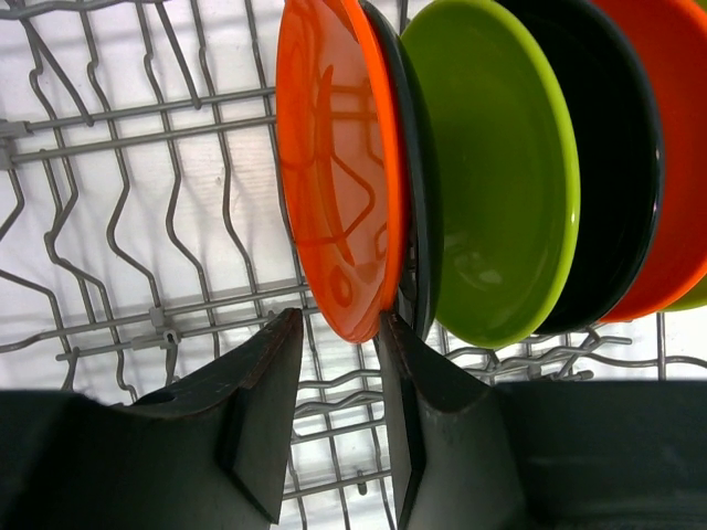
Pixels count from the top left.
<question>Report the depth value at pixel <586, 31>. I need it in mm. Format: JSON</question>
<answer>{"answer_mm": 139}</answer>
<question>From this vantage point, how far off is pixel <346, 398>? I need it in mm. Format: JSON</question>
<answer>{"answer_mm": 285}</answer>
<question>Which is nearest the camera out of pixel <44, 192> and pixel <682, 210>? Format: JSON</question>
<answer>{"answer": "pixel <682, 210>"}</answer>
